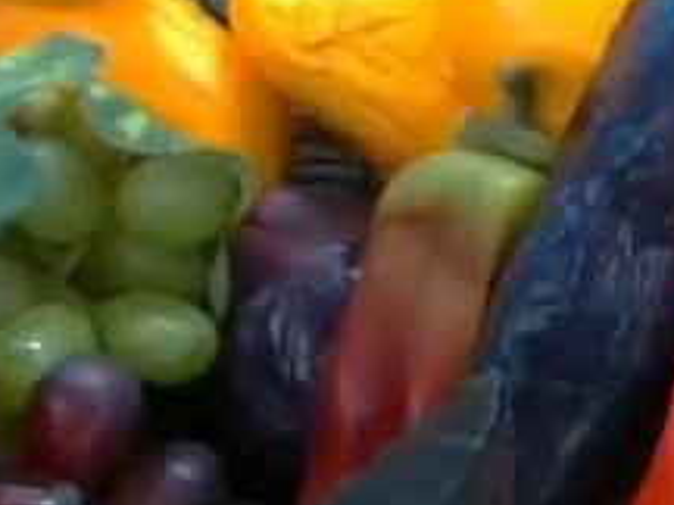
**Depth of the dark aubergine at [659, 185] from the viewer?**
13.5 cm.

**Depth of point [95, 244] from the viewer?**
20.0 cm.

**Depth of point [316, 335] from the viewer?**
19.5 cm.

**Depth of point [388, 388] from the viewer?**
17.4 cm.

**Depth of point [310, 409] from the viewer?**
19.2 cm.

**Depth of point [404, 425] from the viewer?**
17.1 cm.

